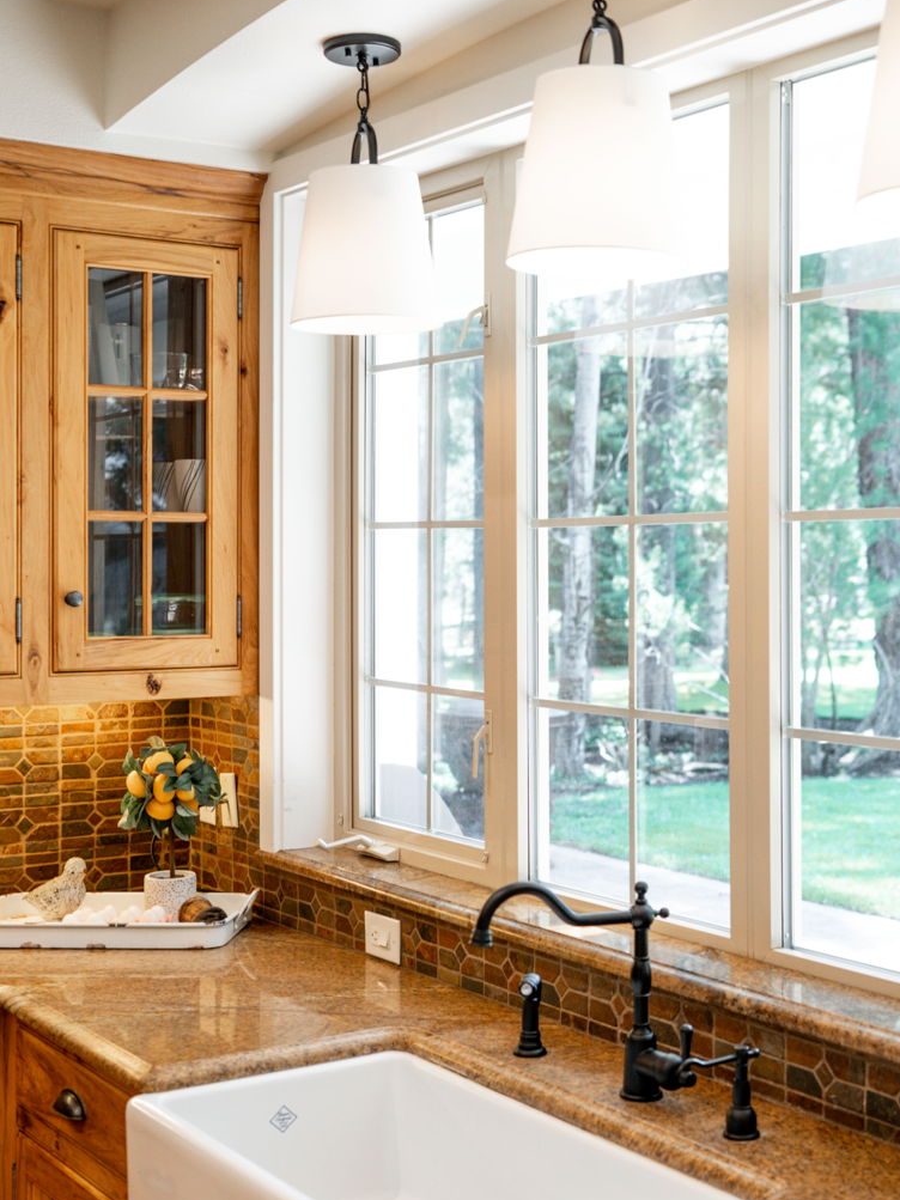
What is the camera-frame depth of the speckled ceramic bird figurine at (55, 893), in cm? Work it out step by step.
Opposite edges: (31, 905), (85, 863)
Actual size parallel to the image plane ≈ 13.7 cm
Size in pixels = √((85 - 31)² + (905 - 863)²) = 68 px
Focal length ≈ 1600 px
Distance from the camera = focal length × actual size / size in pixels = 1600 × 13.7 / 68 = 322.4 cm
